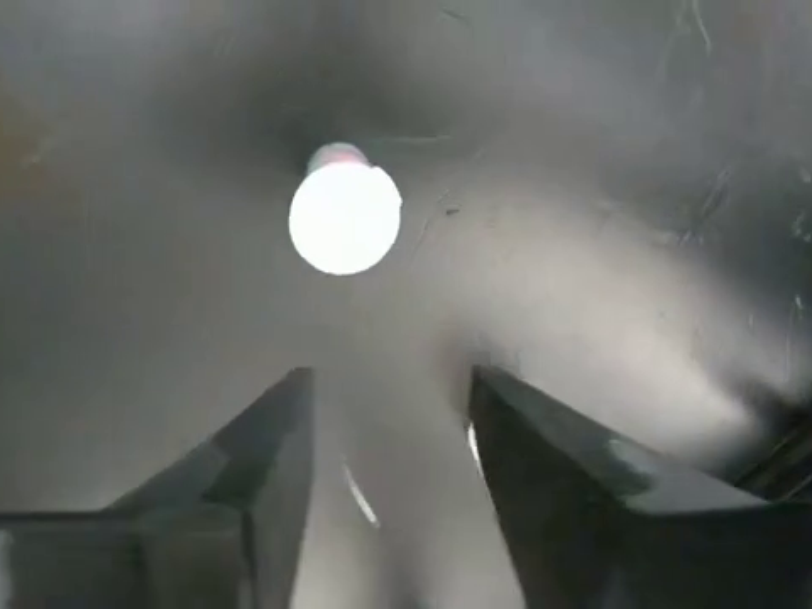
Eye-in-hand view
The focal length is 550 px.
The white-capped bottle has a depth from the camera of thirteen centimetres.
